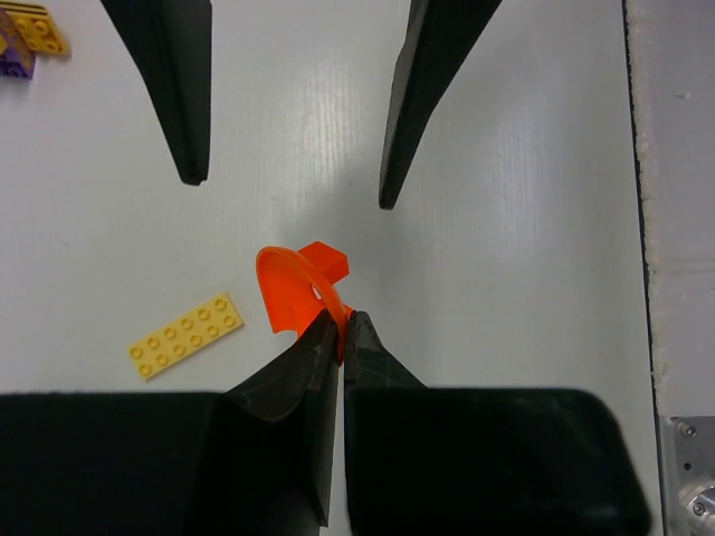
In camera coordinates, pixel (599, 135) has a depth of 40 cm.
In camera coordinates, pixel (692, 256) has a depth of 38 cm.
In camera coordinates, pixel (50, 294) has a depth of 37 cm.
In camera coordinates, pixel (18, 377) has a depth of 37 cm.
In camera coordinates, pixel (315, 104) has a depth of 39 cm.
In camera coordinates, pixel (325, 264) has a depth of 15 cm.
